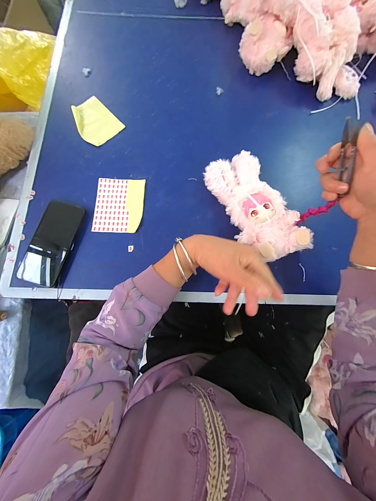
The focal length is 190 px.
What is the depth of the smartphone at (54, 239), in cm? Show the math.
Edges: (68, 203), (33, 284)
Physical size across the view ~ 17.4 cm
Apparent size = sqrt((68 - 33)**2 + (284 - 203)**2) = 88 px
Distance = focal length * physical size / apparent size = 190 * 17.4 / 88 = 37.6 cm
